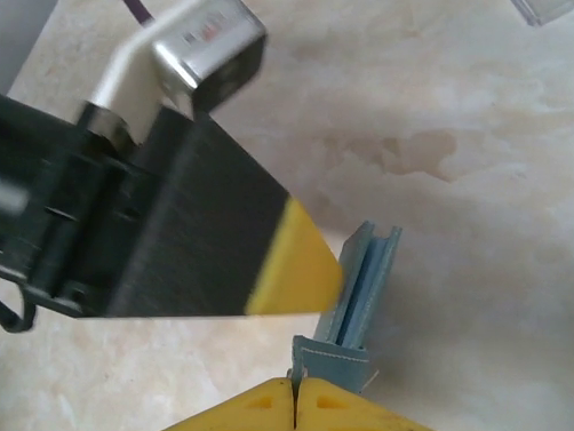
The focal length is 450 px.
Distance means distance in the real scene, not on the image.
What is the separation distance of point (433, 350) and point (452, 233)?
0.053 metres

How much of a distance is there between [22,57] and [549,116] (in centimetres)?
59.5

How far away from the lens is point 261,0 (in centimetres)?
34.3

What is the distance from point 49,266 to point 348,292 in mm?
86

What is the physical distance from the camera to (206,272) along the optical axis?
11.6 centimetres

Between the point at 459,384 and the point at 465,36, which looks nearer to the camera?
the point at 459,384

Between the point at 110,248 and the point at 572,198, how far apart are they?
178mm

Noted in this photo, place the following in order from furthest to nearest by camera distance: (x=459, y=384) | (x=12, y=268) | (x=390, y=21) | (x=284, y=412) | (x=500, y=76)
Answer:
1. (x=390, y=21)
2. (x=500, y=76)
3. (x=459, y=384)
4. (x=12, y=268)
5. (x=284, y=412)

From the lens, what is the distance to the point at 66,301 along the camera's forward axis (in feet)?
0.379

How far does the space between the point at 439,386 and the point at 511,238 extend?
0.070 metres

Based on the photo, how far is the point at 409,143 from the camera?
0.233m

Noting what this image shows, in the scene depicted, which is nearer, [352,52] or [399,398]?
[399,398]

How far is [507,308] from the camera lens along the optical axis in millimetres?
181

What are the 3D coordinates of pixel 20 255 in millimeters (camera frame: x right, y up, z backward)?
(-73, -11, -123)

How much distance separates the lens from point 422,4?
262mm

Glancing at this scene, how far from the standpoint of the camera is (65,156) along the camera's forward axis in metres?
0.134

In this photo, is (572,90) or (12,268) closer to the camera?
(12,268)

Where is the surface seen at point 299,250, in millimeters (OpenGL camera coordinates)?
(3, -10, -125)

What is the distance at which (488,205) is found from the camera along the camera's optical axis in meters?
0.200

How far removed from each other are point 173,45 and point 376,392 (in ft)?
0.546

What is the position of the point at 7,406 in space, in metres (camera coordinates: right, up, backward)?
(-0.209, -0.142, -0.329)

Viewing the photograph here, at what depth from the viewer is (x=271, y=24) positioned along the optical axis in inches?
12.88

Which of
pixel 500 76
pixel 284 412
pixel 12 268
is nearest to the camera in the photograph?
pixel 284 412
